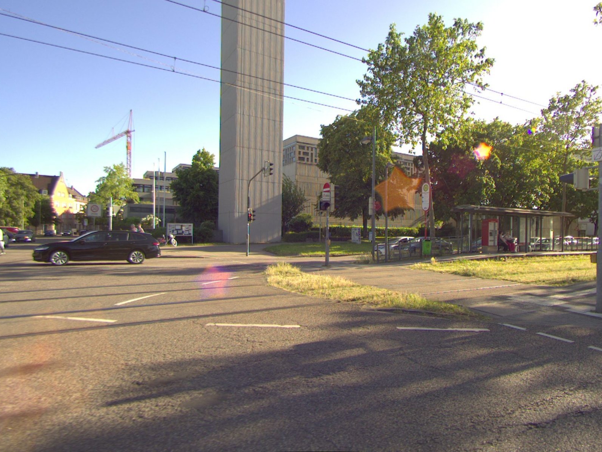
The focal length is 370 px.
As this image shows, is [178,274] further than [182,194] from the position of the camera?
No

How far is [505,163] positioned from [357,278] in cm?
3948

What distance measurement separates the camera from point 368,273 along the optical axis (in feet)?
38.3

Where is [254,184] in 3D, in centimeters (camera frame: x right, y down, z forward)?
(-449, -387, 3670)

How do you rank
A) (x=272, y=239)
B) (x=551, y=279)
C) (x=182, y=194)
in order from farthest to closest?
1. (x=182, y=194)
2. (x=272, y=239)
3. (x=551, y=279)

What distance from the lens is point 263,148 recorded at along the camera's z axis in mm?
37121

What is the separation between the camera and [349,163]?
4656 cm

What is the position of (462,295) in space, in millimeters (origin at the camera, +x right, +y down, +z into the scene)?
(3164, 1311, 7082)

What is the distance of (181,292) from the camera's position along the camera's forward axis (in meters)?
8.05

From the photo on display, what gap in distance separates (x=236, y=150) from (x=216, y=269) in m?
24.7

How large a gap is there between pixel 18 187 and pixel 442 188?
2864 inches

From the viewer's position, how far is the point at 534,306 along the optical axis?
22.3ft

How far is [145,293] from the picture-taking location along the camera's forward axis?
7982 millimetres

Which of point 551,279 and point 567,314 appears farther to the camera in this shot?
point 551,279

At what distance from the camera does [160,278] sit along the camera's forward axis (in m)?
10.3

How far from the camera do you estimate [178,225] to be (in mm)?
33247

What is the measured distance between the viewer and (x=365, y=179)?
1835 inches

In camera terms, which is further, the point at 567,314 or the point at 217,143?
the point at 217,143

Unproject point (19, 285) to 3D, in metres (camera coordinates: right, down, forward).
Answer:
(-6.49, 1.32, 8.95)

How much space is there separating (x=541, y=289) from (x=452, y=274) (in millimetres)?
3009

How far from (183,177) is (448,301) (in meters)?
64.9

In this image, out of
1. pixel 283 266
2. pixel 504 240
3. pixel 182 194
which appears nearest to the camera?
pixel 283 266

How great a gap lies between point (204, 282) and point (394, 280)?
5.12m
